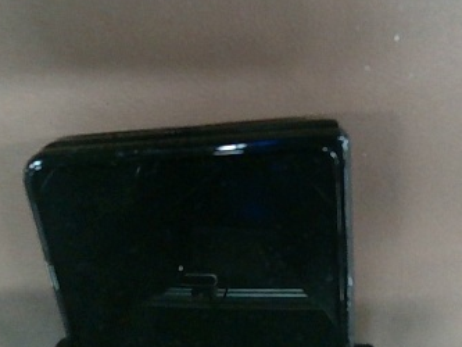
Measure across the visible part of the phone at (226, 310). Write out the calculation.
True size ~ 7.0 cm
Opposite edges: (64, 317), (350, 305)
Size in the image = sqrt((350 - 64)**2 + (317 - 305)**2) = 286 px
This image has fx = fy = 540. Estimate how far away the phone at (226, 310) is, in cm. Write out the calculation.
Distance = focal length * true size / size in the image = 540 * 7.0 / 286 = 13.2 cm
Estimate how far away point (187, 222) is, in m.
0.123
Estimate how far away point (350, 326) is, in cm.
13.1
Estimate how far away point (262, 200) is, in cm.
12.0
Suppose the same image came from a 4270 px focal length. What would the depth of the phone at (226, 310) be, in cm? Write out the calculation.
Distance = focal length * true size / size in the image = 4270 * 7.0 / 286 = 104.5 cm
